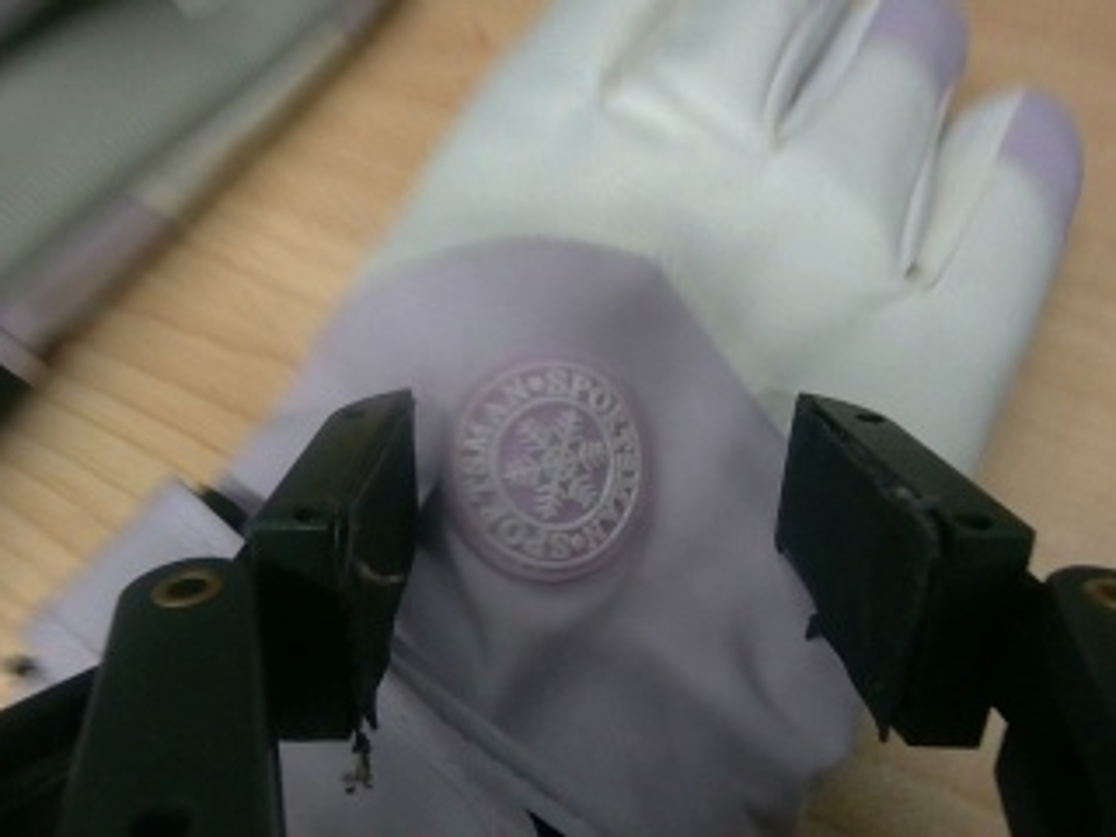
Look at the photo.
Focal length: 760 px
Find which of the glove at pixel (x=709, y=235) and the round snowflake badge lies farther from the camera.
the glove
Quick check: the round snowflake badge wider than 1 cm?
yes
